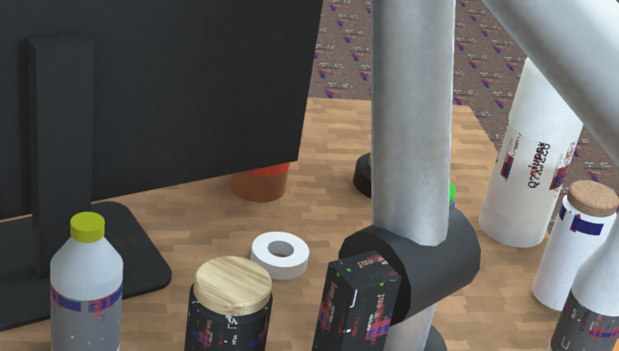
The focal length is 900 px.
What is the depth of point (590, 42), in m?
0.621
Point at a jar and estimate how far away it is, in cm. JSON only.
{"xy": [574, 239], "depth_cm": 100.6}
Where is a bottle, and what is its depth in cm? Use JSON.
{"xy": [530, 163], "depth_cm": 110.0}
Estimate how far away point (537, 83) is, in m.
1.056
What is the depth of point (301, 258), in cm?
104.8
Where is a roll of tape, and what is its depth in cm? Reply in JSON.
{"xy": [282, 246], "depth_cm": 107.5}
